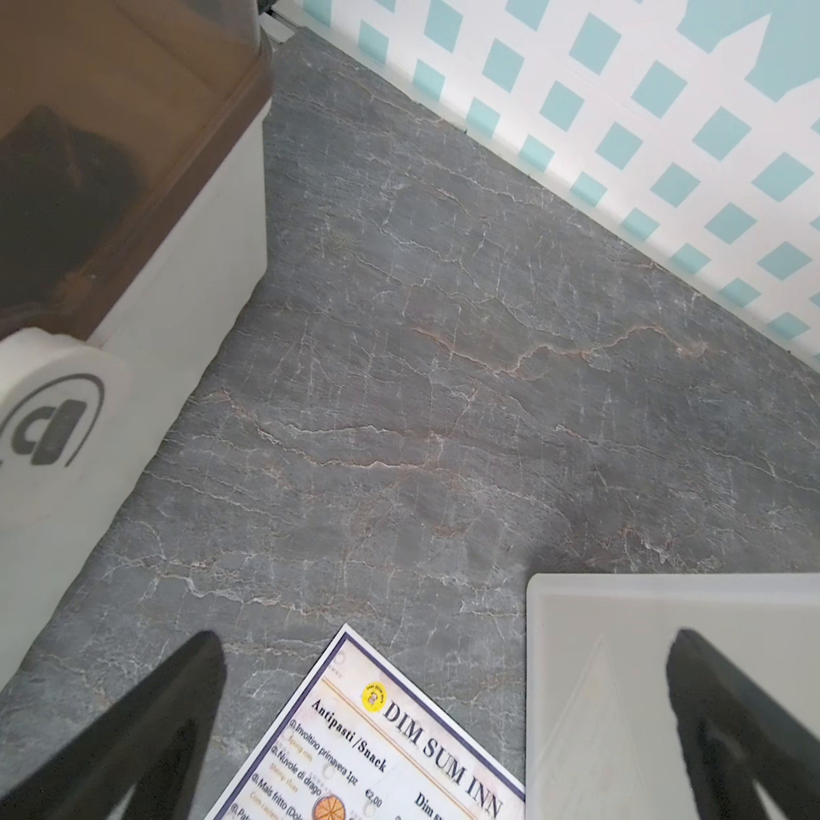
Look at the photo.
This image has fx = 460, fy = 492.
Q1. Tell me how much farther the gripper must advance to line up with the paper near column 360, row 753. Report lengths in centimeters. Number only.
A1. 6.9

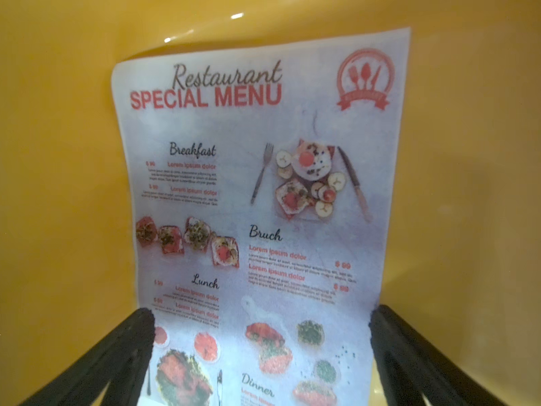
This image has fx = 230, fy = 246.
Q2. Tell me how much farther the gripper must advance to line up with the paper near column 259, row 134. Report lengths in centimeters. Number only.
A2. 4.1

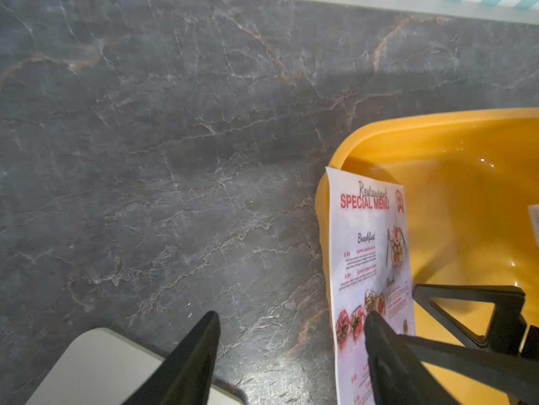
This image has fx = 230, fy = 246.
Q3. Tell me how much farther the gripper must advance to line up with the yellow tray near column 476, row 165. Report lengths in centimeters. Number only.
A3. 17.8

